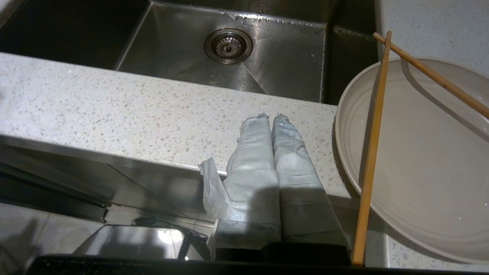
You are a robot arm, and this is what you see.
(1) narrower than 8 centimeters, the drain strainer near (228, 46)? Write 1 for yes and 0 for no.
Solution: 0
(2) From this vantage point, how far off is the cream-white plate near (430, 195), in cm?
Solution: 21 centimeters from the camera.
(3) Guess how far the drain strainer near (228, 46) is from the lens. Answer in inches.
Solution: It's roughly 23 inches from the lens.
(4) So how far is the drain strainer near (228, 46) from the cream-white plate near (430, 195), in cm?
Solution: Looks like 51 centimeters.
